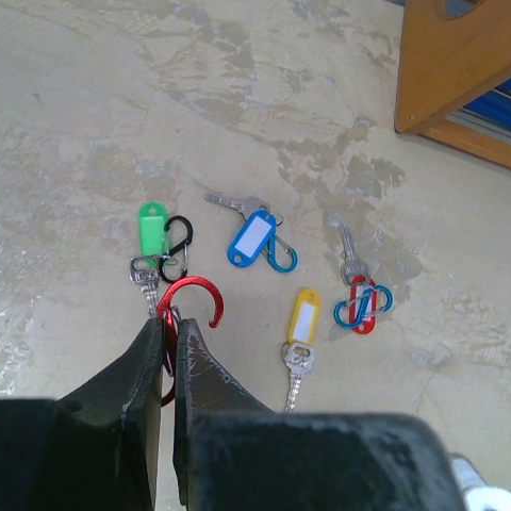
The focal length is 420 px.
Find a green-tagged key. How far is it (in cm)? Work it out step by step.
Pixel: (153, 215)
Edge pixels: (153, 202), (153, 254)
Size in pixels = 254 - 202 = 52 px
Real size: about 4.0 cm
Depth = focal length * real size / size in pixels = 420 * 4.0 / 52 = 32.3 cm
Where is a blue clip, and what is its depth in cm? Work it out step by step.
Pixel: (291, 250)
Edge pixels: (267, 245), (295, 268)
Size in pixels = sqrt((295 - 267)^2 + (268 - 245)^2) = 36 px
Real size: about 2.9 cm
Depth = focal length * real size / size in pixels = 420 * 2.9 / 36 = 33.8 cm
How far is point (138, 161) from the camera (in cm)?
31.4
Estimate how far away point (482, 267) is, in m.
0.38
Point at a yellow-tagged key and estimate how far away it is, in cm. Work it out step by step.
Pixel: (308, 306)
Edge pixels: (299, 342), (310, 288)
Size in pixels = sqrt((310 - 299)^2 + (342 - 288)^2) = 55 px
Real size: about 4.3 cm
Depth = focal length * real size / size in pixels = 420 * 4.3 / 55 = 32.8 cm
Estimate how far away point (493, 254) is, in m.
0.39
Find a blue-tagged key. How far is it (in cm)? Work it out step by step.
Pixel: (258, 229)
Edge pixels: (233, 264), (270, 214)
Size in pixels = sqrt((270 - 233)^2 + (264 - 214)^2) = 62 px
Real size: about 4.8 cm
Depth = focal length * real size / size in pixels = 420 * 4.8 / 62 = 32.5 cm
